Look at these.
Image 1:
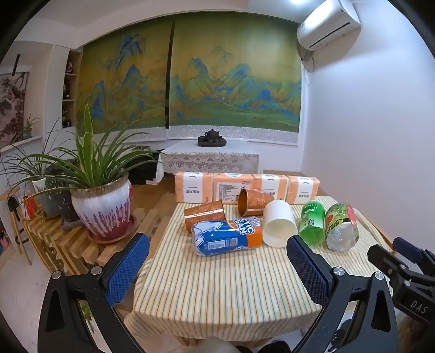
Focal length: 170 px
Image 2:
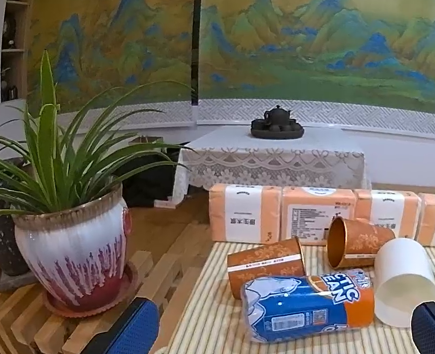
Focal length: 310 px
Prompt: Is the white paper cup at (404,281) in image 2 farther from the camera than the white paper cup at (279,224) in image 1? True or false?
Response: False

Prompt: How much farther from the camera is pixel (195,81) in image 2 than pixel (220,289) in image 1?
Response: 161.6 cm

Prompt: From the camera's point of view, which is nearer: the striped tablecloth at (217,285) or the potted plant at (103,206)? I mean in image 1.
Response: The striped tablecloth

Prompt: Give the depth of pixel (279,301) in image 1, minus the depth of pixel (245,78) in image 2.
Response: -157.5 cm

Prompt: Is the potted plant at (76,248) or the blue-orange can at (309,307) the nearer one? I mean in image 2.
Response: The blue-orange can

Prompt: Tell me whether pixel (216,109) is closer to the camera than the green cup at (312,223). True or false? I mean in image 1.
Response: False

